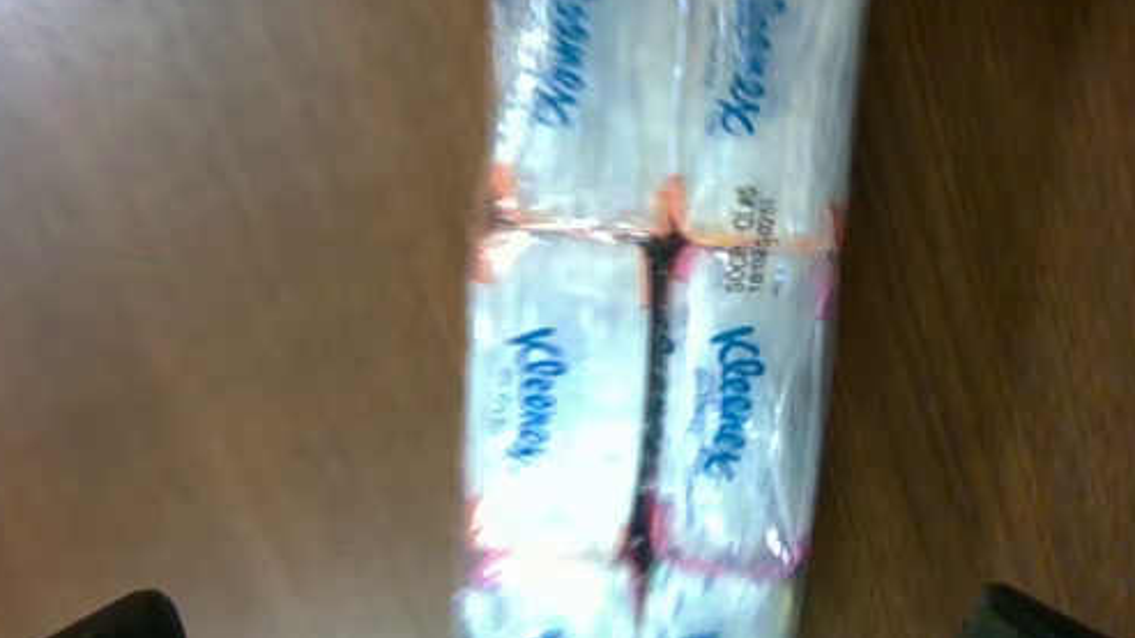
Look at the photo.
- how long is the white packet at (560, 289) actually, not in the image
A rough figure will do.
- about 0.05m
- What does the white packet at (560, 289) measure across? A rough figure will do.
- about 0.03m
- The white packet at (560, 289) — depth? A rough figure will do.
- about 0.12m
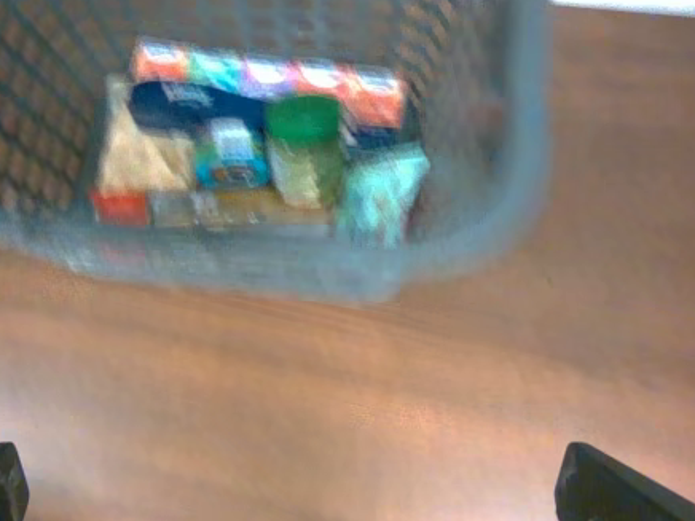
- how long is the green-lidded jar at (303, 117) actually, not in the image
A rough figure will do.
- about 0.10m
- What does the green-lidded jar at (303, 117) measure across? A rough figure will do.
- about 0.06m
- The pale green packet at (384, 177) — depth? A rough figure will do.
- about 0.47m
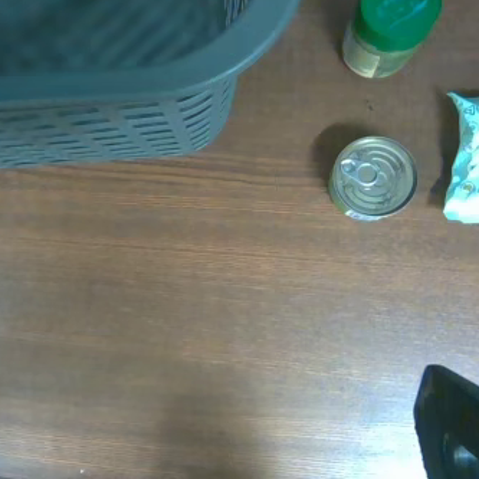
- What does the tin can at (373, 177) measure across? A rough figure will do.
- about 0.08m
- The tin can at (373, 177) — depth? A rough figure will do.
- about 0.43m
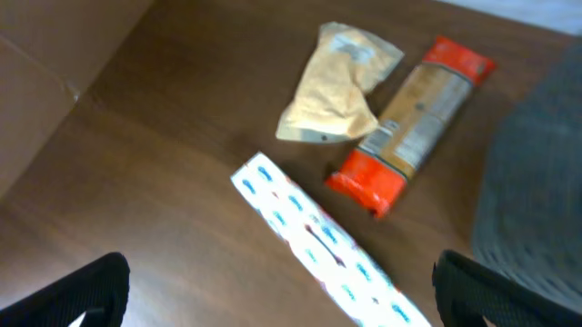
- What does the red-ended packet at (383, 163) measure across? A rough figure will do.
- about 0.08m
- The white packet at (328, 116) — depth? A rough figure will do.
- about 0.43m
